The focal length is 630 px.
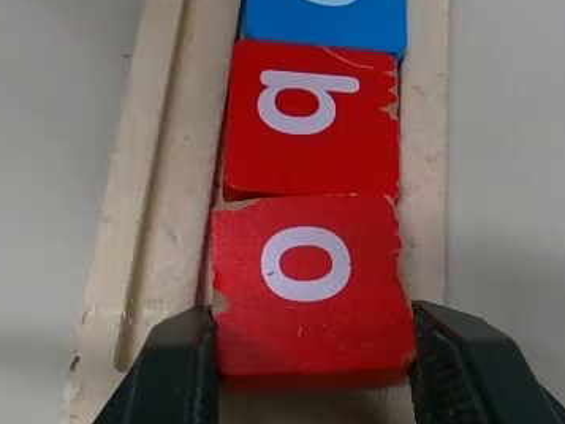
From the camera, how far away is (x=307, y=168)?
0.104 m

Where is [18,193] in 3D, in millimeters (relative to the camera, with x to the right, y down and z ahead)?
(-48, -3, 111)

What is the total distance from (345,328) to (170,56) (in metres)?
0.065

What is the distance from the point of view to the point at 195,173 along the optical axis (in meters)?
0.114

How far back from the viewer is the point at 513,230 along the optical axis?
11.7 cm

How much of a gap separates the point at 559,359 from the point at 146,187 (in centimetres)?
7.8

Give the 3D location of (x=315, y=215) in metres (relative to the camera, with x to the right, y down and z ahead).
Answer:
(0.005, 0.001, 0.099)

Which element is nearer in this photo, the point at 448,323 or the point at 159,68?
the point at 448,323

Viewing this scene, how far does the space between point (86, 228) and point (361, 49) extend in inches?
2.35

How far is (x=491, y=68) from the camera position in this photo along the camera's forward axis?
131 mm

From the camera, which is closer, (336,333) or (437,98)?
(336,333)

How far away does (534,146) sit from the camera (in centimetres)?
12.5

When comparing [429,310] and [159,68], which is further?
[159,68]

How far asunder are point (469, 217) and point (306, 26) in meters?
0.047

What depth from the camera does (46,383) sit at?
9.8 centimetres

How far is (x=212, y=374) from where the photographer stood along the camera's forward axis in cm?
8.3

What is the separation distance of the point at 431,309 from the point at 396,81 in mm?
47

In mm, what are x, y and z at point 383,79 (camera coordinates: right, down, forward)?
(18, -23, 113)

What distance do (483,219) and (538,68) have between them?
0.037m

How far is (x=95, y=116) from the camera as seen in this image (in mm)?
119

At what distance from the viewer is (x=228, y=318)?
9.0 cm
